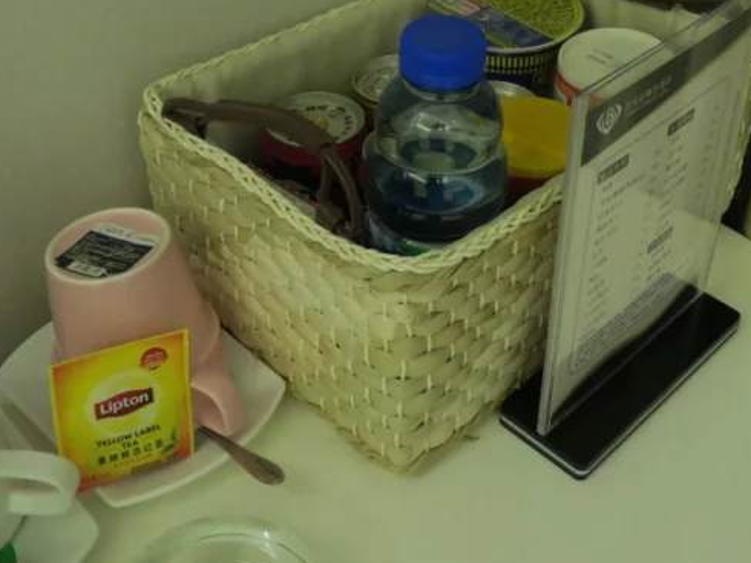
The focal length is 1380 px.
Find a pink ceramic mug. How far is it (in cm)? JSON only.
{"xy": [137, 301], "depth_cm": 61.2}
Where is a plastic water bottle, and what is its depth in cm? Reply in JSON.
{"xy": [436, 141], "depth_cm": 65.3}
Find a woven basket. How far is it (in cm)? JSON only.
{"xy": [342, 289], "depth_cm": 59.9}
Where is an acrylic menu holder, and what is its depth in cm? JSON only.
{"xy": [642, 238], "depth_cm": 66.3}
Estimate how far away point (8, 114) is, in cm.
66.3
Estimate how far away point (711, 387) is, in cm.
71.1
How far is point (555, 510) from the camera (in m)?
0.645
